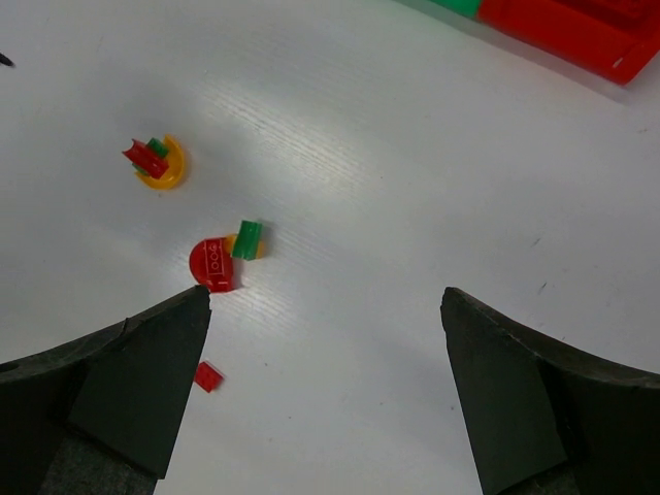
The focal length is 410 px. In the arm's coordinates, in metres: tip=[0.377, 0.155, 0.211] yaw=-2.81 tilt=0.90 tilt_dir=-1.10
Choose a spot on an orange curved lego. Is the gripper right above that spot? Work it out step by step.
Orange curved lego: pixel (175, 159)
Going straight down, the gripper lands at: (375, 271)
Error right in the image ≈ -0.178 m
Error up in the image ≈ 0.099 m
Image right, in the arm's axes = (cos(yaw), sin(yaw)) = (cos(-2.81), sin(-2.81)) = (-0.946, -0.326)
Image up, in the arm's axes = (-sin(yaw), cos(yaw)) = (0.326, -0.946)
Move = error right * image right + error up * image up = -0.178 * (-0.946, -0.326) + 0.099 * (0.326, -0.946) = (0.201, -0.036) m
New position = tip + move = (0.377, 0.155) + (0.201, -0.036) = (0.578, 0.119) m
Distance to move = sqrt(0.201^2 + (-0.036)^2) = 0.204 m
Lined up (within 0.02 m)? 0.204 >= 0.02, so no
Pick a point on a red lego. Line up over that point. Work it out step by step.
Red lego: pixel (207, 376)
Going straight down, the gripper lands at: (375, 271)
Error right in the image ≈ -0.151 m
Error up in the image ≈ -0.097 m
Image right, in the arm's axes = (cos(yaw), sin(yaw)) = (cos(-2.81), sin(-2.81)) = (-0.946, -0.326)
Image up, in the arm's axes = (-sin(yaw), cos(yaw)) = (0.326, -0.946)
Move = error right * image right + error up * image up = -0.151 * (-0.946, -0.326) + (-0.097) * (0.326, -0.946) = (0.111, 0.141) m
New position = tip + move = (0.377, 0.155) + (0.111, 0.141) = (0.488, 0.296) m
Distance to move = sqrt(0.111^2 + 0.141^2) = 0.179 m
Lined up before moving (within 0.02 m)? 0.179 >= 0.02, so no
